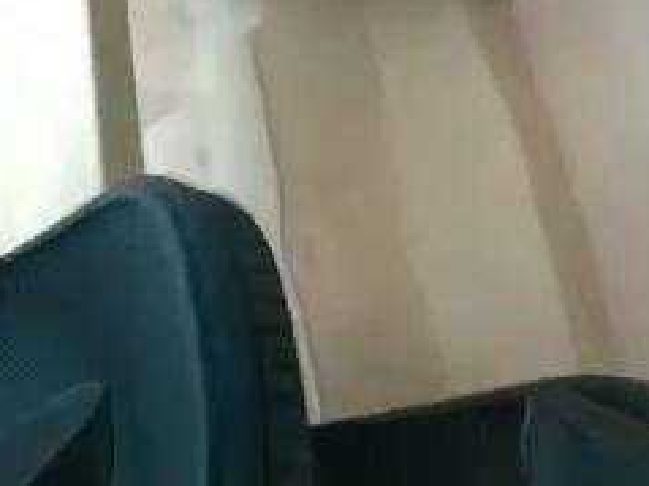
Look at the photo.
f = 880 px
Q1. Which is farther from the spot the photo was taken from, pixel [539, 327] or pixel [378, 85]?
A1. pixel [378, 85]

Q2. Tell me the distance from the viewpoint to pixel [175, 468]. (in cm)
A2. 12.3 cm

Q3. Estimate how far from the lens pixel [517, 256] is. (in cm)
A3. 29.0 cm

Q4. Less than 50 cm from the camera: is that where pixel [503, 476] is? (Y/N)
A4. Y

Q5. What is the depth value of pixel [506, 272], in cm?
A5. 29.2 cm

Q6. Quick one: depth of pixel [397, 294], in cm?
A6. 31.6 cm

